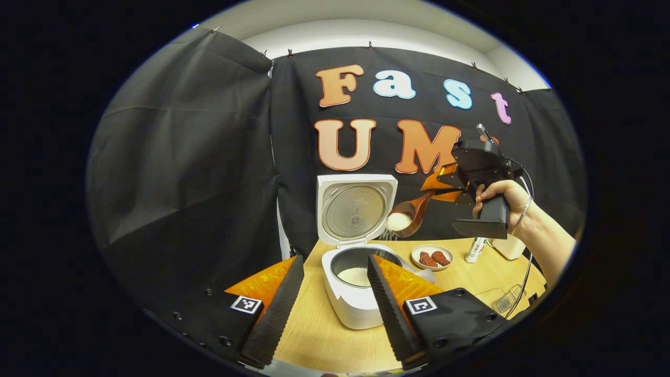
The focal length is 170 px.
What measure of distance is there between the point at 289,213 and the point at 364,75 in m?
1.036

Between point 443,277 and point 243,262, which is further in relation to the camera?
point 243,262

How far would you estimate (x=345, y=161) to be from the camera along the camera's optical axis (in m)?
0.850

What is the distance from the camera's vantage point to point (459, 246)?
676mm

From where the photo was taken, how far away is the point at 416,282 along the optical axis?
0.297 ft

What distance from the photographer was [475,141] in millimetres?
172

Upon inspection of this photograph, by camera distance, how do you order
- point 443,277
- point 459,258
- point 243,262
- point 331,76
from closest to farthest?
point 443,277 < point 459,258 < point 243,262 < point 331,76

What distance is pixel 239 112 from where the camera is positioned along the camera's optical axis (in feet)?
1.958

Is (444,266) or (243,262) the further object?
(243,262)

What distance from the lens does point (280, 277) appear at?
0.104 metres

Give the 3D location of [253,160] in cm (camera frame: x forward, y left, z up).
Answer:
(73.9, 41.3, 17.0)

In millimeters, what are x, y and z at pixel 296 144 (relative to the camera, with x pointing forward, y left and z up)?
(887, 227, 298)

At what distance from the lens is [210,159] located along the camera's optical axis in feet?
1.604

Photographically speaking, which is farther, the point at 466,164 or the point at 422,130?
the point at 422,130

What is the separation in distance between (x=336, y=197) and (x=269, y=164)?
62.6 centimetres

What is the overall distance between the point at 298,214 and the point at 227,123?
71.6 cm

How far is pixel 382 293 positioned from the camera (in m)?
0.089

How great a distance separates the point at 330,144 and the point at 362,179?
50.6 cm

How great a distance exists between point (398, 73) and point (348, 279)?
1114 mm

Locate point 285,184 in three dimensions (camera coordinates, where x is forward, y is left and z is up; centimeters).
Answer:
(95.5, 30.7, 4.3)

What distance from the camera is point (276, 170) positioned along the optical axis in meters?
0.931

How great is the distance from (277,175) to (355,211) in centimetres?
64.9

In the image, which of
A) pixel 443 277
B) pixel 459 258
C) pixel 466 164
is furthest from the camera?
pixel 459 258
